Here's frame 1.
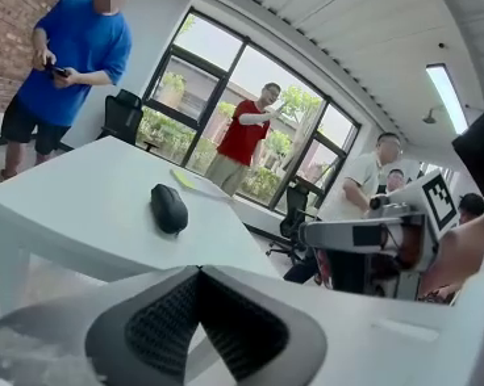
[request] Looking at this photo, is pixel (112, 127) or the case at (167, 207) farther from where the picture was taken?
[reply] Pixel (112, 127)
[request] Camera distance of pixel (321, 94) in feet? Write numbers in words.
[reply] Ten feet
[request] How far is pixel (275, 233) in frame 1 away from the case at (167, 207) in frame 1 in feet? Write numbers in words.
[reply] Ten feet
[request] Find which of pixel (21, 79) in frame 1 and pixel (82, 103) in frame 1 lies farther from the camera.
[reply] Pixel (21, 79) in frame 1
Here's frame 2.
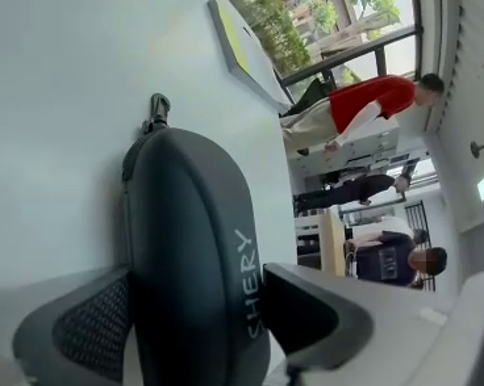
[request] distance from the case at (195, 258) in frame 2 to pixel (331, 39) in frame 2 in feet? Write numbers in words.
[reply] Ten feet
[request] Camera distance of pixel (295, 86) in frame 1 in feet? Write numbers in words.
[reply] Nine feet
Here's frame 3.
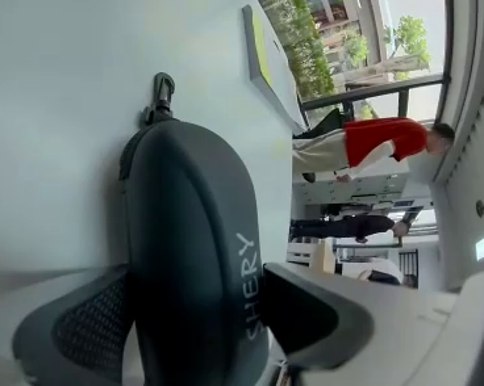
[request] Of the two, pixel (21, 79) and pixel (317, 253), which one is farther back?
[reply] Pixel (317, 253)
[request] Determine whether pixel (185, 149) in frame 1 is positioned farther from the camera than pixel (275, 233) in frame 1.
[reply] No
